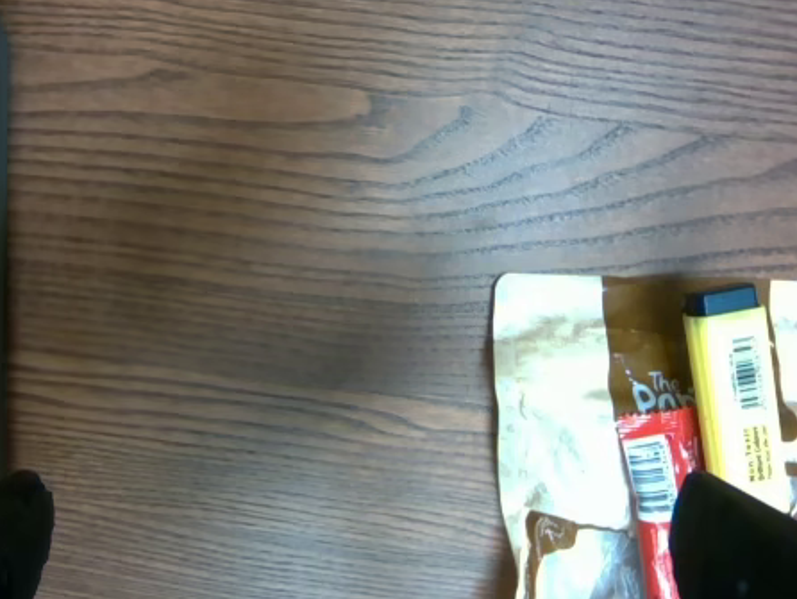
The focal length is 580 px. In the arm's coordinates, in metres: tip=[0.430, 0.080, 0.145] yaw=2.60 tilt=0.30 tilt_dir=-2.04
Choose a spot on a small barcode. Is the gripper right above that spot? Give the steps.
Small barcode: pixel (746, 345)
Where the gripper would land: (355, 322)
Offset right in the image ≈ 0.138 m
Offset up in the image ≈ 0.002 m
Image right, in the arm's axes = (cos(yaw), sin(yaw)) = (cos(2.60), sin(2.60)) = (-0.857, 0.516)
Image up, in the arm's axes = (-sin(yaw), cos(yaw)) = (-0.516, -0.857)
Move = offset right × image right + offset up × image up = 0.138 × (-0.857, 0.516) + 0.002 × (-0.516, -0.857) = (-0.119, 0.069) m
Target = tip + move = (0.430, 0.080) + (-0.119, 0.069) = (0.311, 0.149) m
Length of the move = √((-0.119)² + 0.069²) = 0.138 m
Lined up (within 0.02 m)? 0.138 ≥ 0.02, so no
